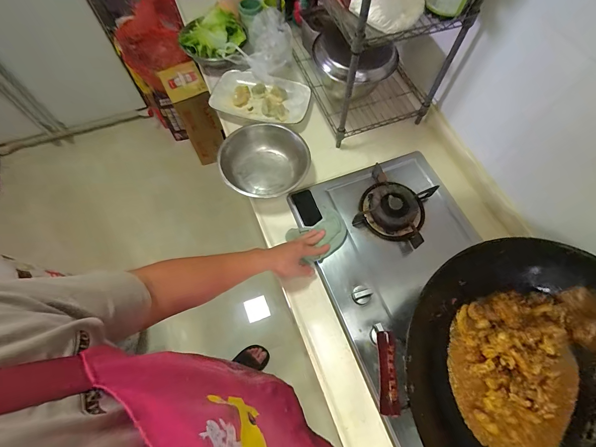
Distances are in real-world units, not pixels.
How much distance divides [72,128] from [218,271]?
2.07 m

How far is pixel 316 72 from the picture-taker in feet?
3.05

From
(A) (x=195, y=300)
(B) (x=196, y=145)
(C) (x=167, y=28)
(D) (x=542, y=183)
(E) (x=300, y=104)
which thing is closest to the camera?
(A) (x=195, y=300)

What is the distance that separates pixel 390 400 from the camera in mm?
401

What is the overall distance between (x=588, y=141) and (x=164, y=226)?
2096 millimetres

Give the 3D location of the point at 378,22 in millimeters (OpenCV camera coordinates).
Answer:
(157, -395, 577)

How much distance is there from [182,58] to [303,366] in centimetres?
146.7

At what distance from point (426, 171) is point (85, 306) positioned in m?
0.81

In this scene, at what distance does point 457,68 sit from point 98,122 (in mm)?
2051

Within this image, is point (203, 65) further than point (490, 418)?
Yes

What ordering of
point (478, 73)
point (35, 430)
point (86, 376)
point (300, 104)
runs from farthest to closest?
point (300, 104)
point (478, 73)
point (86, 376)
point (35, 430)

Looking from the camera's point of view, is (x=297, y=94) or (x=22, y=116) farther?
(x=22, y=116)

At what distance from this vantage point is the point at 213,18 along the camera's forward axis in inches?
36.12

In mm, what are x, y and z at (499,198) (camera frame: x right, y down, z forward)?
(509, -63, 741)

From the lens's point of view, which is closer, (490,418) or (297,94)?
(490,418)

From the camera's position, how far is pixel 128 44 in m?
1.49

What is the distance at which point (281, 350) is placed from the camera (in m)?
1.35

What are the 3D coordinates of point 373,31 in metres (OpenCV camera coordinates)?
(0.152, -0.388, 0.594)

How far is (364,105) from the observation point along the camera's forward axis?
0.86 m

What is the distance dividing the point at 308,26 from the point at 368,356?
0.95 metres

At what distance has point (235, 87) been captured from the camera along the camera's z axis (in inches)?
37.03

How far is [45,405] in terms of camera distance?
0.20 m

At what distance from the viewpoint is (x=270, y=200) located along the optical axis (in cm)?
77.2
